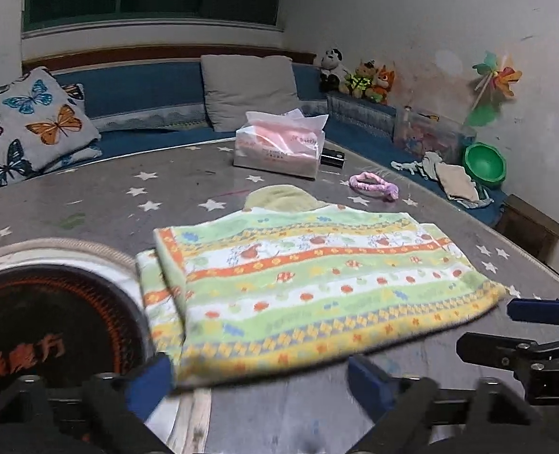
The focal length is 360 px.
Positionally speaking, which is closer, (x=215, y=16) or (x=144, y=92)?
(x=144, y=92)

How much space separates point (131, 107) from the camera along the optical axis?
1.670 metres

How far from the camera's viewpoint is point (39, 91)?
1204 mm

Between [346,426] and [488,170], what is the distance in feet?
6.241

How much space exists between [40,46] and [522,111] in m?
2.791

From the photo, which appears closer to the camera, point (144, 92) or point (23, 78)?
point (23, 78)

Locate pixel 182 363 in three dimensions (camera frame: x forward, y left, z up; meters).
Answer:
(0.189, 0.056, -0.078)

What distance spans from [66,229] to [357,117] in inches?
83.30

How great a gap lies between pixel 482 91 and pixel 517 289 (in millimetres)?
1767

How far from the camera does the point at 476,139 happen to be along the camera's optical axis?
1762mm

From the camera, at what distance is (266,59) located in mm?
1985

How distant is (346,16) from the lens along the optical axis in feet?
7.440

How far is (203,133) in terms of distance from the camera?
1811 mm

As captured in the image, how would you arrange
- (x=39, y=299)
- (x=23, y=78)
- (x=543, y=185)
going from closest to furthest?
(x=39, y=299) → (x=23, y=78) → (x=543, y=185)

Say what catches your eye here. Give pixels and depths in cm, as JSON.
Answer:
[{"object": "grey star-patterned table", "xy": [91, 196], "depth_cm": 40.0}, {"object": "round black burner", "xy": [10, 344], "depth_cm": 19.7}, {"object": "pink scrunchie", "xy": [372, 184], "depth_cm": 50.0}, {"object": "tissue box", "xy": [279, 148], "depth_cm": 50.1}]

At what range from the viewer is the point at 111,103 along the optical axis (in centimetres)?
159.5

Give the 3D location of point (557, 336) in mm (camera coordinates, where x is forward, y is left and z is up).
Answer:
(286, -307, -106)

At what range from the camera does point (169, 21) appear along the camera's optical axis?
2147 mm
